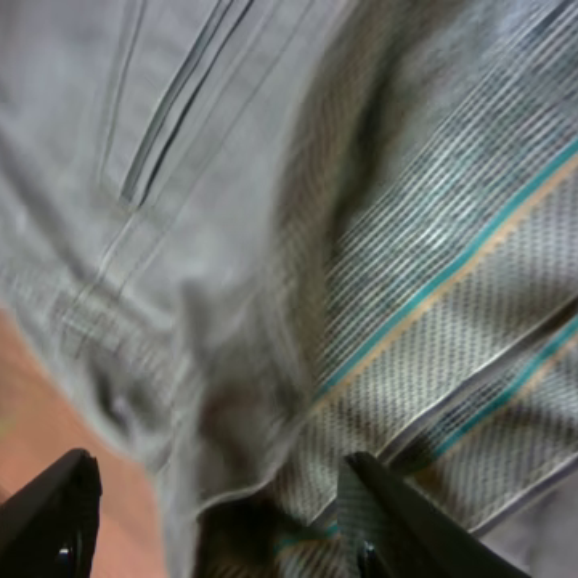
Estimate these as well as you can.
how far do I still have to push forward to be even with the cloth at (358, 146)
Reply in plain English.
Ignoring sideways offset, the cloth at (358, 146) is ahead of the fingertips along the gripper's axis by 2.8 in.
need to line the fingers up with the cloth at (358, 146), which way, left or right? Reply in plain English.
The cloth at (358, 146) lies to the gripper's right.
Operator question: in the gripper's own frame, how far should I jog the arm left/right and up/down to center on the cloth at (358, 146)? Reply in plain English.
The in-plane displacement from the gripper axis to the cloth at (358, 146) amounts to 1.5 in right and 1.9 in up.
